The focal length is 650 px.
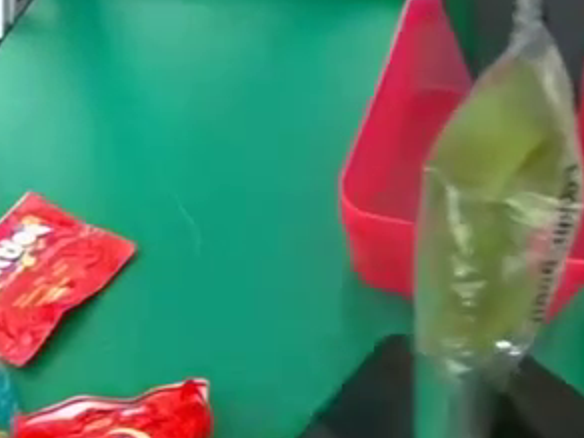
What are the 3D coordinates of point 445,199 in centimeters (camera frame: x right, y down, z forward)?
(2.0, -0.3, 8.5)

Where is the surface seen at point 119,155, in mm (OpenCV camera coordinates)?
(-103, -38, 416)

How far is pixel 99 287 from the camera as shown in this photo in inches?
13.63

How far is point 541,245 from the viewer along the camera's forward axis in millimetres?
81

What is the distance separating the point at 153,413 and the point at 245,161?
175mm

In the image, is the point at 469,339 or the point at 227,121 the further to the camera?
the point at 227,121

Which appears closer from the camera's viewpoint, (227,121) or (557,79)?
(557,79)

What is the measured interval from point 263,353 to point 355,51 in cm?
24.9

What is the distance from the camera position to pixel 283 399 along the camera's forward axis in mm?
304

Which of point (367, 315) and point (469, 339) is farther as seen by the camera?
point (367, 315)

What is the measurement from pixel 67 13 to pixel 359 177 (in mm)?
303

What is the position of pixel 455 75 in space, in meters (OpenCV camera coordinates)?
(0.109, -0.095, 0.428)

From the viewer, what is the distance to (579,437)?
0.065 m

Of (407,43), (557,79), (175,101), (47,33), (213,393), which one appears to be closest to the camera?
(557,79)

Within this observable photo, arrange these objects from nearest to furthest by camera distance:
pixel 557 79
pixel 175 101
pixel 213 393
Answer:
pixel 557 79
pixel 213 393
pixel 175 101

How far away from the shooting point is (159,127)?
1.412 ft

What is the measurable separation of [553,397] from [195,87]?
40.8 cm

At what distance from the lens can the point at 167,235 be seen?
373 millimetres

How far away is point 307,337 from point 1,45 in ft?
1.068

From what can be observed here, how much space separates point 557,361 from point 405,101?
0.634ft

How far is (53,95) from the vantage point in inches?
17.95

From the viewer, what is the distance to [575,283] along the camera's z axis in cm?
28.3

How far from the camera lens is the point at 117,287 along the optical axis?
1.151 feet
